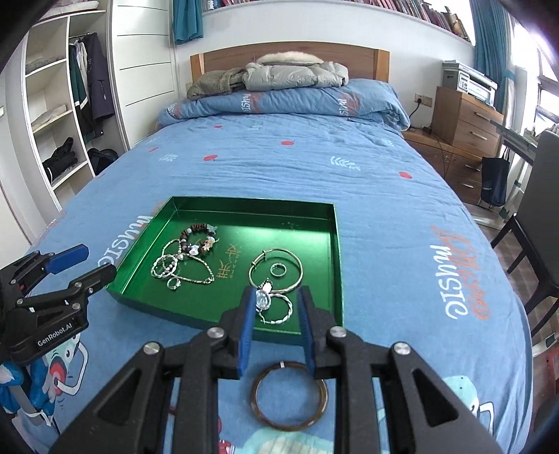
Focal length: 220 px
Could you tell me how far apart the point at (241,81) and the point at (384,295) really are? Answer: 130.4 cm
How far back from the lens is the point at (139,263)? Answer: 28.5 cm
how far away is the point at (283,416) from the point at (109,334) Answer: 24.5 cm
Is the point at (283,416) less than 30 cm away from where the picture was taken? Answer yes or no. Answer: yes
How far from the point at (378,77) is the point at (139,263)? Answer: 173.8 cm
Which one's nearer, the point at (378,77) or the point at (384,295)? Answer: the point at (384,295)
